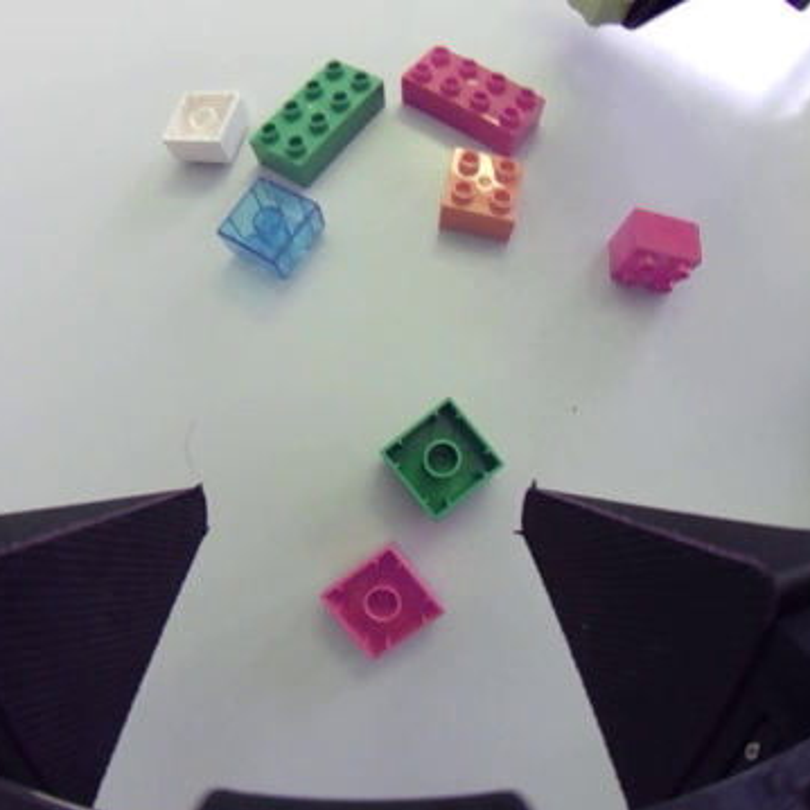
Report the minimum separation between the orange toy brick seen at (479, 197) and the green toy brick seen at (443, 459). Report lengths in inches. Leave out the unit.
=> 2.9
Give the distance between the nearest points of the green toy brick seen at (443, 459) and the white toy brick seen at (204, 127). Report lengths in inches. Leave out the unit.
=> 5.8
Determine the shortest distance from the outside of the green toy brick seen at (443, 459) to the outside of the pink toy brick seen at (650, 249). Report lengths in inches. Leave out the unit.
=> 3.6
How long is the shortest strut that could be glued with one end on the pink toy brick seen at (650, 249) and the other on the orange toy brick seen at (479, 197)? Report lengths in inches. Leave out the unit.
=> 1.8
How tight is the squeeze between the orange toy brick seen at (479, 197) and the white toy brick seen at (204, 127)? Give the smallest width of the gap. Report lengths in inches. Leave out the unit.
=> 3.9
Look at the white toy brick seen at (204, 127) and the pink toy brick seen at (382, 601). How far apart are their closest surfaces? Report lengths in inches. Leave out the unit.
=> 7.1
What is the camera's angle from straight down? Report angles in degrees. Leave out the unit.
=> 9
